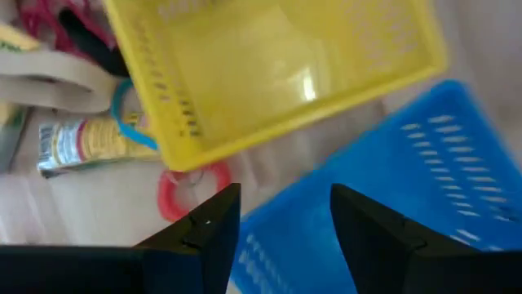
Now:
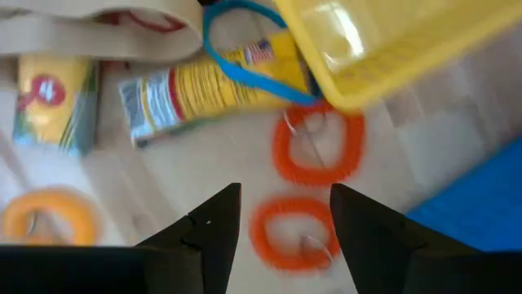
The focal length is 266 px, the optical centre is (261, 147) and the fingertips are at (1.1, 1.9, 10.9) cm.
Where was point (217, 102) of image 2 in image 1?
[111, 150]
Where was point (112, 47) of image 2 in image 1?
[37, 98]
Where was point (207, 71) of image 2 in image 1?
[109, 127]
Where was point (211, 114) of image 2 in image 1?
[106, 158]
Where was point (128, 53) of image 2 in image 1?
[49, 104]
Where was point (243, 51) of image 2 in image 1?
[139, 116]
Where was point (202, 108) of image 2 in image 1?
[99, 152]
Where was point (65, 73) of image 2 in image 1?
out of view
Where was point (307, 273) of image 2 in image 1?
out of view
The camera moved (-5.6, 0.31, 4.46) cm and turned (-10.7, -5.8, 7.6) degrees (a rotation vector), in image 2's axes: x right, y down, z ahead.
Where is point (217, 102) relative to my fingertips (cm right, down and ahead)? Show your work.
Same point in image 1: (111, 150)
Lens distortion: small
Corrected for the turn = (111, 150) rotated by (10.7, 5.8, -7.6) degrees = (142, 118)
Shift in x = 142 - 217 = -75 px
Pixels from centre = 142 - 261 = -119 px
Depth = (focal length · move right - pixels from centre · move ahead) / shift = (266 · (-5.6) - (-119) · 4.46) / (-75) = (-1489.6 - (-530.74)) / (-75) = -958.86 / (-75) = 12.8 cm
Right of the camera = (x - centre x) · depth / focal length = (217 - 261) · 12.8 / 266 = -2.1 cm
Down from the camera = (y - centre y) · depth / focal length = (102 - 147) · 12.8 / 266 = -2.2 cm
Offset = (right, down, depth) - fingertips = (-2.1, -2.2, 12.8) - (1.1, 1.9, 10.9) = (-3.2, -4.1, 1.9) cm
If I closed now, would that point be between the fingertips? no
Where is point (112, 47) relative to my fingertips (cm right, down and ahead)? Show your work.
Same point in image 1: (37, 98)
Lens distortion: small
Corrected for the turn = (37, 98) rotated by (10.7, 5.8, -7.6) degrees = (64, 78)
Shift in x = 64 - 112 = -48 px
Pixels from centre = 64 - 261 = -197 px
Depth = (focal length · move right - pixels from centre · move ahead) / shift = (266 · (-5.6) - (-197) · 4.46) / (-48) = (-1489.6 - (-878.62)) / (-48) = -610.98 / (-48) = 12.7 cm
Right of the camera = (x - centre x) · depth / focal length = (112 - 261) · 12.7 / 266 = -7.1 cm
Down from the camera = (y - centre y) · depth / focal length = (47 - 147) · 12.7 / 266 = -4.8 cm
Offset = (right, down, depth) - fingertips = (-7.1, -4.8, 12.7) - (1.1, 1.9, 10.9) = (-8.2, -6.7, 1.8) cm
If I closed now, would that point be between the fingertips? no
